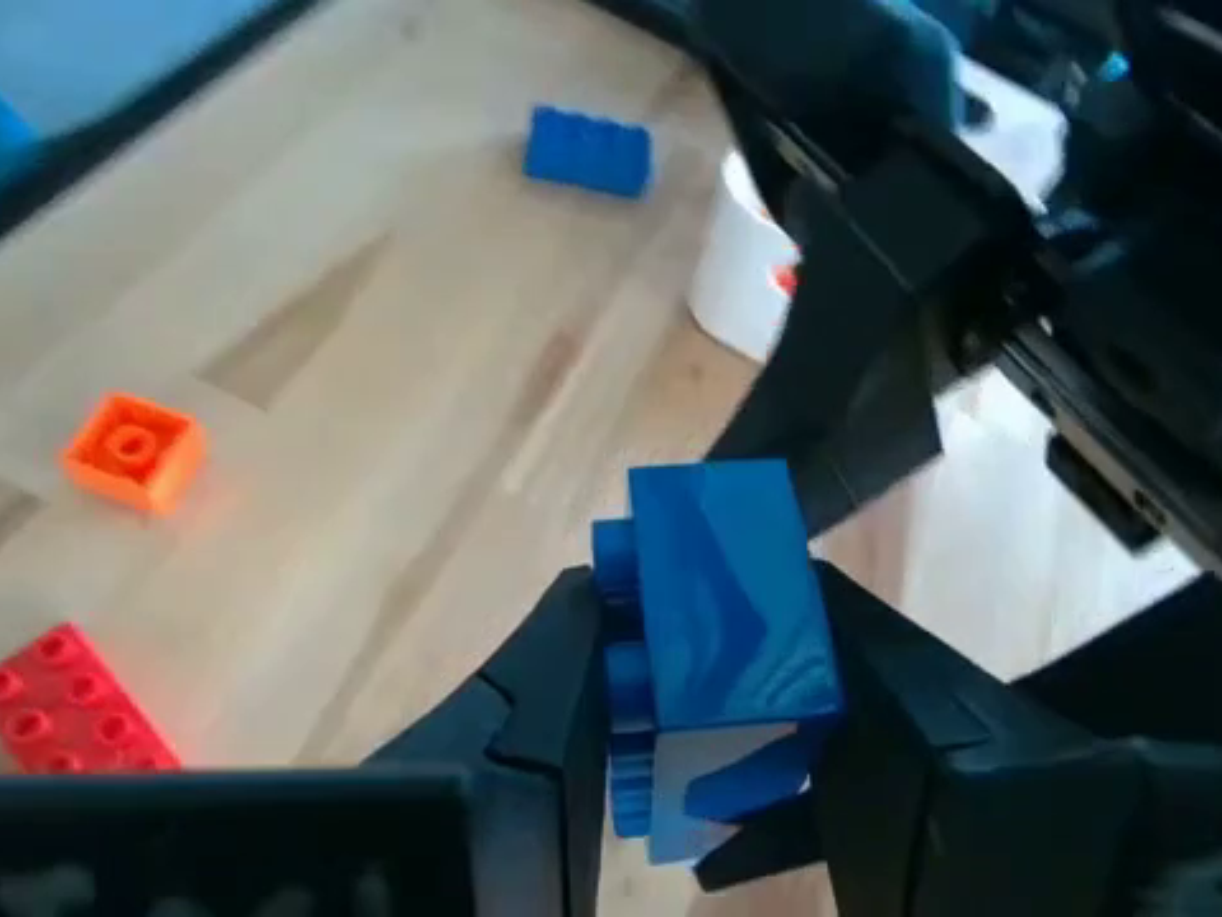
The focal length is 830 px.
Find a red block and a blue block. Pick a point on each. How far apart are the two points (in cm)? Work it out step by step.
Red block: at (70, 724), depth ≈ 24.3 cm
Blue block: at (589, 154), depth ≈ 42.6 cm
Gap in the image plane ≈ 27.9 cm
Depth gap = 42.6 − 24.3 = 18.3 cm
Total distance = √(gap in the image plane² + depth gap²) = √(27.9² + 18.3²) = 33.4 cm
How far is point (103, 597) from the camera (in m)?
0.28
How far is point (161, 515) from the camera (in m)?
0.30
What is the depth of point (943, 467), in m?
0.40
